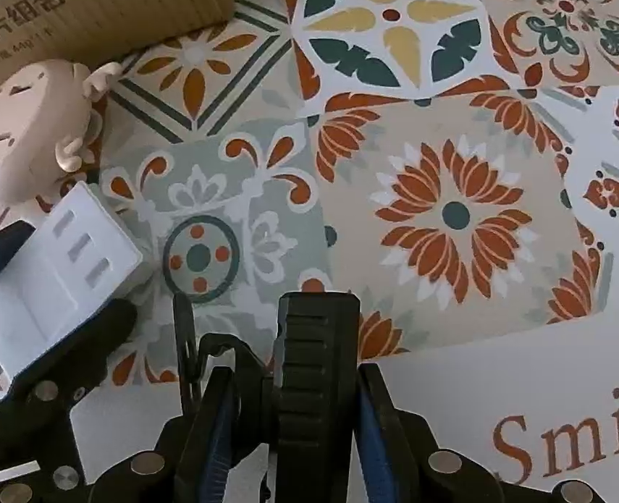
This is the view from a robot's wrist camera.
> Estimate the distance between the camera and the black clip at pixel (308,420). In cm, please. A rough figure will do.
~10 cm
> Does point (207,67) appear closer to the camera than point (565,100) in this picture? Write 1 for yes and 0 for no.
0
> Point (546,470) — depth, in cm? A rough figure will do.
~12 cm
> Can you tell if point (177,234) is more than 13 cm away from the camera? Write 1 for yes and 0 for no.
1
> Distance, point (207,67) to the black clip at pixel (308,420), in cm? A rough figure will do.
~16 cm
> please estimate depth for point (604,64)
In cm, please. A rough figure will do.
~16 cm
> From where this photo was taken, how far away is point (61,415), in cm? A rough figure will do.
~11 cm
